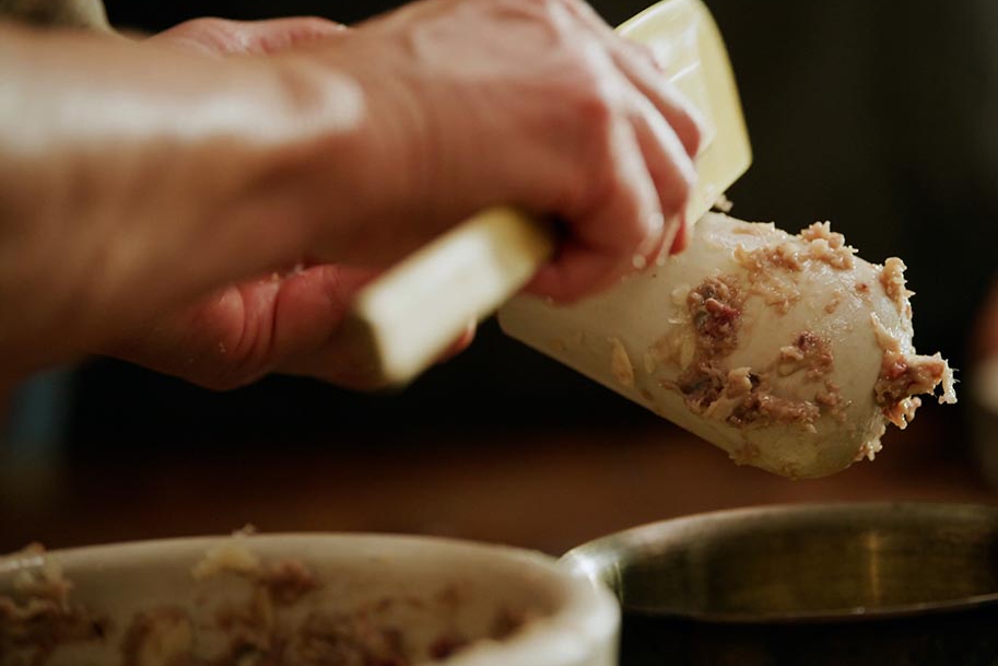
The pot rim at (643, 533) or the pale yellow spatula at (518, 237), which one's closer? The pale yellow spatula is nearer.
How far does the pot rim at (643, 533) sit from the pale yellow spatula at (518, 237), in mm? I get 170mm.
